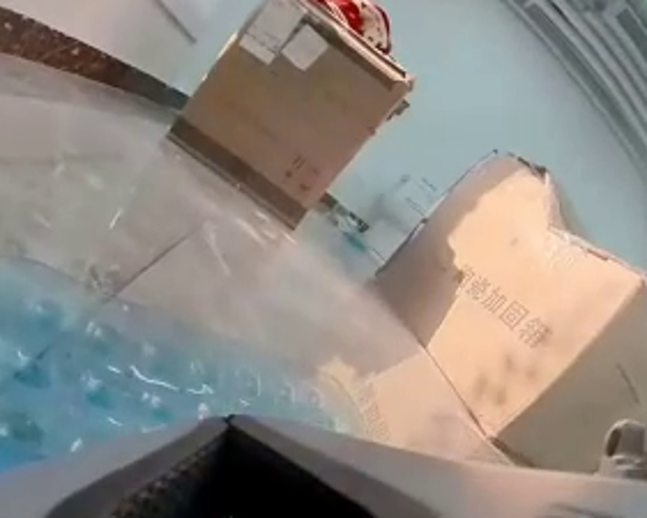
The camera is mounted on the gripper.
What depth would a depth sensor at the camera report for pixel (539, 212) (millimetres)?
944mm.

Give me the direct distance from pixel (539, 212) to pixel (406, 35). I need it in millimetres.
2467mm.

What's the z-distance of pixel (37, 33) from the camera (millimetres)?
527mm.

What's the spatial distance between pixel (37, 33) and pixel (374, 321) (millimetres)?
1028mm.

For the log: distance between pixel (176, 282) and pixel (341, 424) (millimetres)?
216mm.

